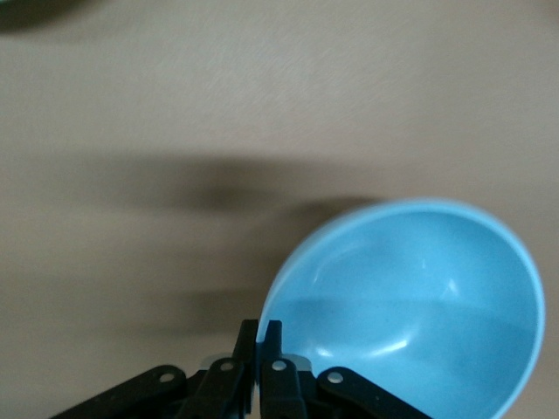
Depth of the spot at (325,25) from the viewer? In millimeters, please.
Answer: 175
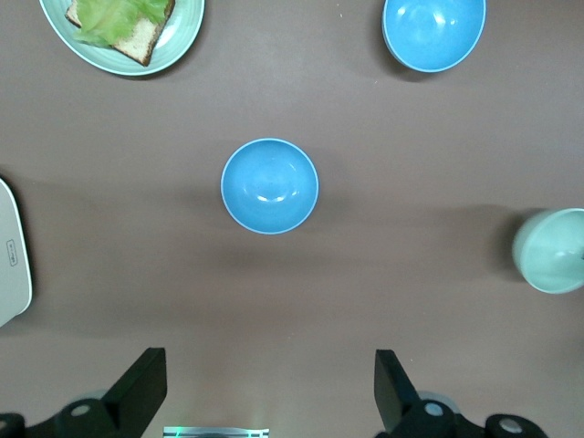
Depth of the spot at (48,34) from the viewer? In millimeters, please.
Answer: 464
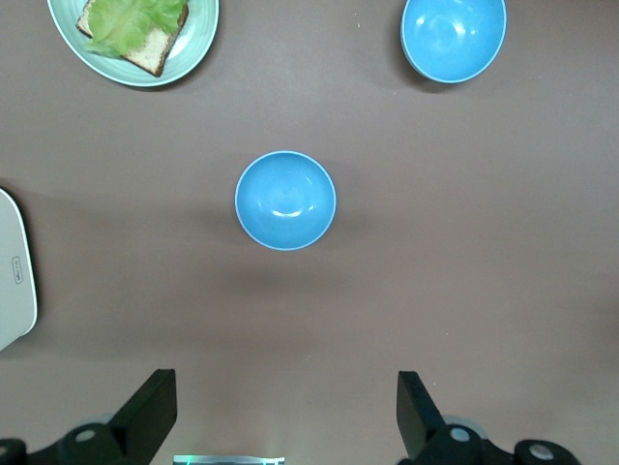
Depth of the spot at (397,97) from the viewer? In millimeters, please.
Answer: 530
